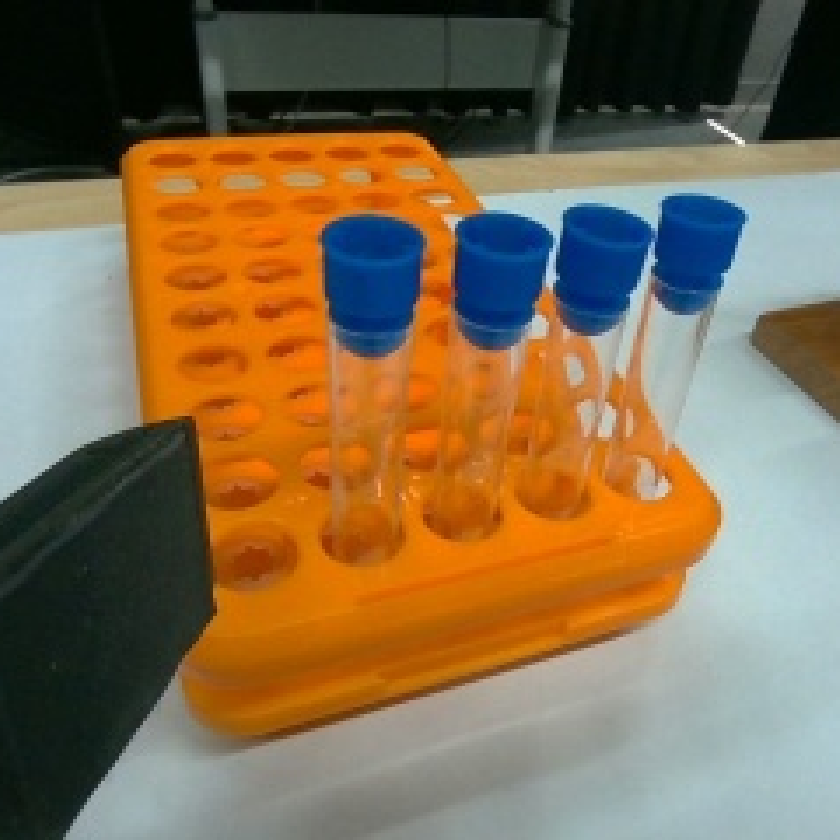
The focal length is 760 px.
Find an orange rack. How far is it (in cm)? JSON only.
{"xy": [334, 638], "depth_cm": 14.7}
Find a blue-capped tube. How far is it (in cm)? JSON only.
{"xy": [505, 243], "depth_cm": 12.8}
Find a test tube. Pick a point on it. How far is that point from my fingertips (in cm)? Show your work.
Where the fingertips would meet: pixel (577, 464), depth ≈ 11.2 cm
Test tube: pixel (369, 243), depth ≈ 12.2 cm
Ahead = object depth - fingertip depth = 12.2 - 11.2 = 1.0 cm
Right of the fingertips ≈ -3.3 cm
Down from the fingertips ≈ -3.5 cm
Distance = √(ahead² + right² + down²) = √(1.0² + (-3.3)² + (-3.5)²) = 4.9 cm
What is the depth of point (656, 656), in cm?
20.3
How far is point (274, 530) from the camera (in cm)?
15.9
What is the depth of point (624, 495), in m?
0.179
